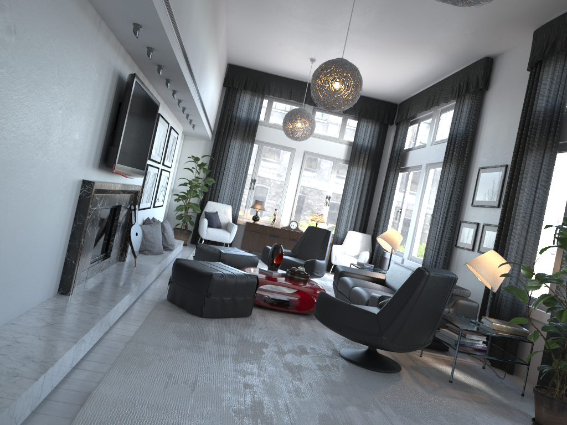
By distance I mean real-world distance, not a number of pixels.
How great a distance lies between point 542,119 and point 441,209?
206cm

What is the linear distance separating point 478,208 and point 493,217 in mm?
359

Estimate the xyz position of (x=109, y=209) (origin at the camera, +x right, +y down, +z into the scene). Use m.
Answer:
(-1.47, 0.14, 4.17)

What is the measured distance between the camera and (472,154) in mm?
6011

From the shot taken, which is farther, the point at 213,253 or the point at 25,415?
the point at 213,253

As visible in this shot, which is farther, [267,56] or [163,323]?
[267,56]

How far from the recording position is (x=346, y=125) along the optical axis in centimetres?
915

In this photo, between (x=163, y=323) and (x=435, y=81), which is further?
(x=435, y=81)

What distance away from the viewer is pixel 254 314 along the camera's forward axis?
175 inches

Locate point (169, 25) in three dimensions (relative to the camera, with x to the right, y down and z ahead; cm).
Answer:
(-69, -102, 297)

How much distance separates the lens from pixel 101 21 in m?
2.92

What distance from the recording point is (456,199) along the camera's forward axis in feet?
19.7

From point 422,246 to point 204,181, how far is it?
11.7 ft

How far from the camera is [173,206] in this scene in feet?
28.9

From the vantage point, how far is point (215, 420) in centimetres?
223

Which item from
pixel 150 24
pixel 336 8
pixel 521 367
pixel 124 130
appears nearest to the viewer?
pixel 150 24

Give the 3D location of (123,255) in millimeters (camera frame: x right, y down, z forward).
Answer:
(-1572, 614, 4811)

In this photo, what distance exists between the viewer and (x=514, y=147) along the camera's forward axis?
16.2 feet

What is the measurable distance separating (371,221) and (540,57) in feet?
16.1

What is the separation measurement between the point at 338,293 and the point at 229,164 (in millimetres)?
3821

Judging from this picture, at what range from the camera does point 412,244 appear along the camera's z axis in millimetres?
7395

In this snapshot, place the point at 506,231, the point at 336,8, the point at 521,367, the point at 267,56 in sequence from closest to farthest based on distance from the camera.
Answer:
1. the point at 521,367
2. the point at 506,231
3. the point at 336,8
4. the point at 267,56

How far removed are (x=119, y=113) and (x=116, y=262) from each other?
1589mm
